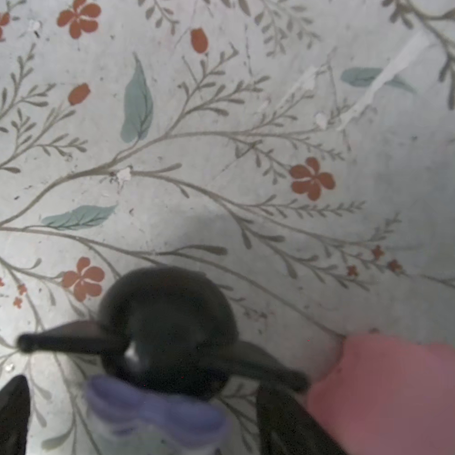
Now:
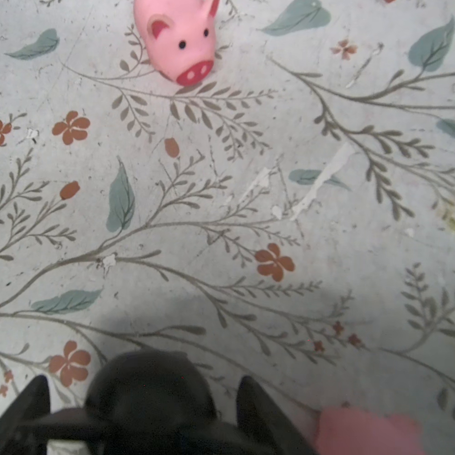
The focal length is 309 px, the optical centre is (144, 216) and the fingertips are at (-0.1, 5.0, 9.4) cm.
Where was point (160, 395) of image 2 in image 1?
[177, 313]
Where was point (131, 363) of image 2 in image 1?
[145, 280]
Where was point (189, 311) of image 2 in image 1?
[211, 231]
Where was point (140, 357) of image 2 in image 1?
[156, 273]
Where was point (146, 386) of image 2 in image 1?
[162, 303]
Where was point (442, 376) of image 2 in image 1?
out of view
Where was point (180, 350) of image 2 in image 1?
[199, 270]
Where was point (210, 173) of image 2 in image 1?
[244, 72]
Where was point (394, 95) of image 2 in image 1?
out of view
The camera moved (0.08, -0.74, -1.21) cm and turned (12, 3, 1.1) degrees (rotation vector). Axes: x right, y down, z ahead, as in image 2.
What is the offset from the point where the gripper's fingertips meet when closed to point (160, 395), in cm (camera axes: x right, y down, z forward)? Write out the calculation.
Same point in image 1: (177, 313)
Lens distortion: small
Corrected for the turn = (177, 313) rotated by (-12, -3, -1.1) degrees = (166, 389)
Disparity in x = 166 - 160 = 6 px, too small to triangulate
Estimated depth ~ 7.6 cm
Right of the camera ~ 0.4 cm
Down from the camera ~ 4.1 cm
Offset = (right, down, depth) - fingertips = (0.4, 4.1, 7.6) - (-0.1, 5.0, 9.4) = (0.5, -0.9, -1.8) cm
Between the fingers? maybe
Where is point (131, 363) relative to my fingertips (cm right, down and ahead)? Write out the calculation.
Same point in image 1: (145, 280)
Lens distortion: small, but non-square pixels can throw off triangulation
Estimated depth ~ 8.4 cm
Right of the camera ~ -0.3 cm
Down from the camera ~ 3.8 cm
Offset = (right, down, depth) - fingertips = (-0.3, 3.8, 8.4) - (-0.1, 5.0, 9.4) = (-0.2, -1.2, -1.0) cm
Between the fingers? maybe
